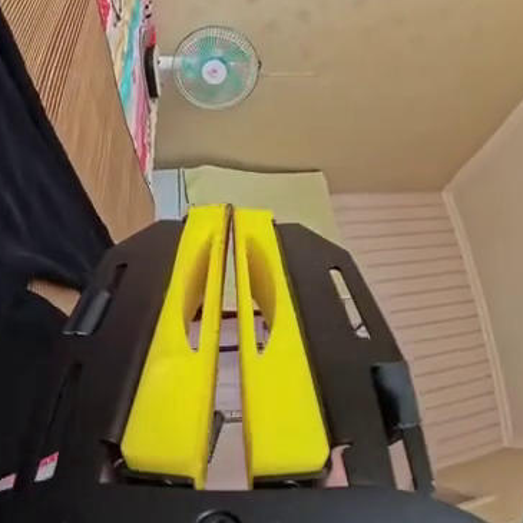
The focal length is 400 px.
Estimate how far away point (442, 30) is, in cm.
221.0
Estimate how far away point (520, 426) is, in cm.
300.4
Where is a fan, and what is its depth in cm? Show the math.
Pixel: (214, 68)
Opposite edges: (185, 37), (246, 98)
Size in pixels = √((246 − 185)² + (98 − 37)²) = 86 px
Actual size ≈ 44.7 cm
Distance from the camera = focal length × actual size / size in pixels = 400 × 44.7 / 86 = 207.9 cm
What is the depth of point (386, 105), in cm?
279.9
